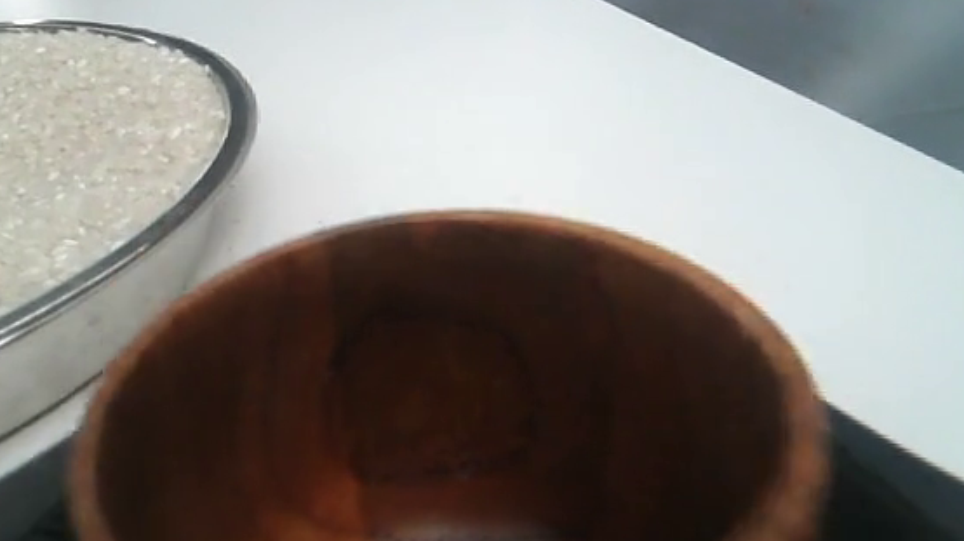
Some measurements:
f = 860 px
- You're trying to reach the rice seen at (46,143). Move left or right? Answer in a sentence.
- In the photo, the rice seen at (46,143) is found to the left of the gripper.
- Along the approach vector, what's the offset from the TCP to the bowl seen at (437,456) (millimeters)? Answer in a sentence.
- The fingertips would come level with the bowl seen at (437,456) after a forward move of 10 mm.
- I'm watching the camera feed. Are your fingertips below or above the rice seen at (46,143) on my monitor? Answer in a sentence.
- In the picture, the fingertips are below the rice seen at (46,143).
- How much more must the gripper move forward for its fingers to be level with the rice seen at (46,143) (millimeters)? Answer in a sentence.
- The approach-axis offset between the TCP and the rice seen at (46,143) is 134 mm.
